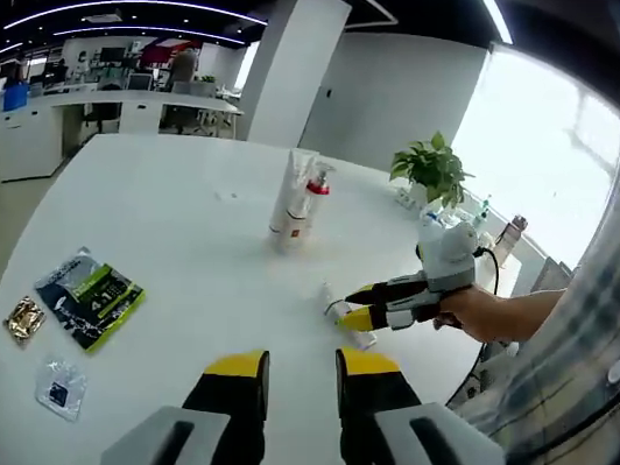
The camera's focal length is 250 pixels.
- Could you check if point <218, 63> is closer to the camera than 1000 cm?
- Yes.
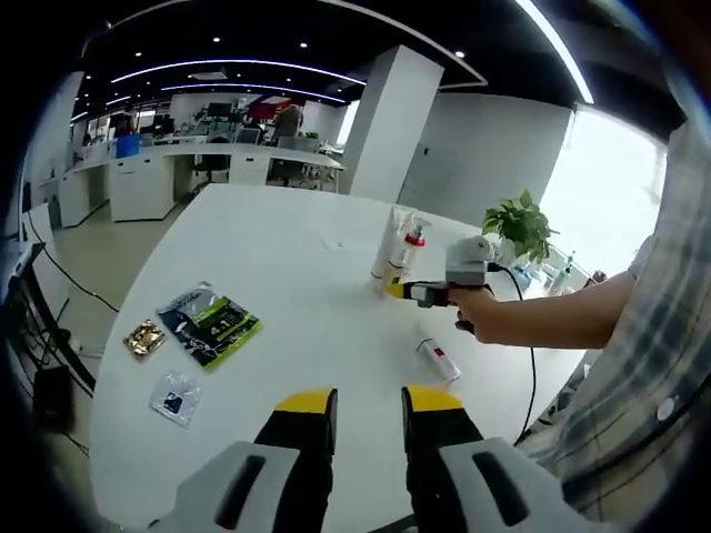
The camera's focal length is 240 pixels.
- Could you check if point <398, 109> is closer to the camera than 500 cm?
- Yes.
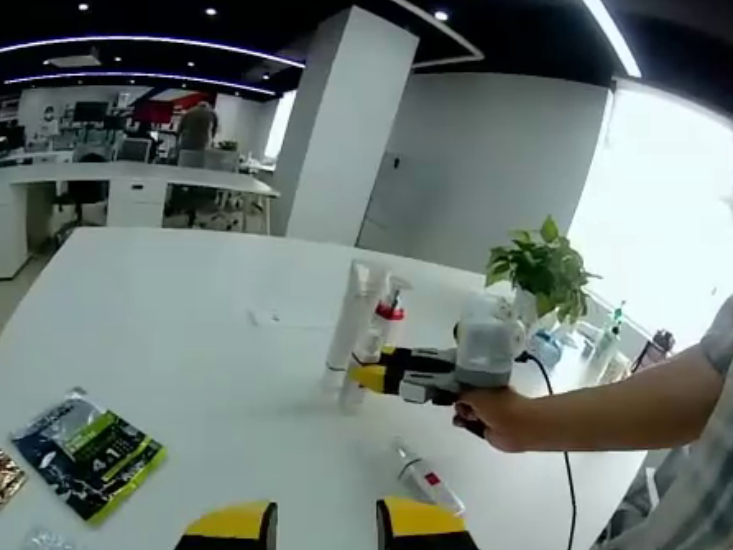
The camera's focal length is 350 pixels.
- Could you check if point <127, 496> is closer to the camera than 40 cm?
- Yes.
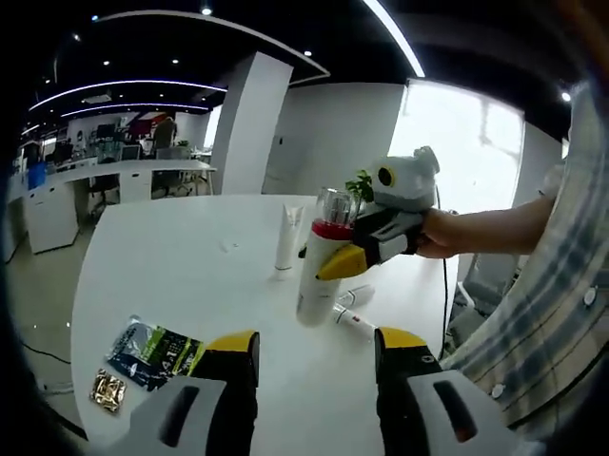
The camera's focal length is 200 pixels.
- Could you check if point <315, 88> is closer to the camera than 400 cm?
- Yes.
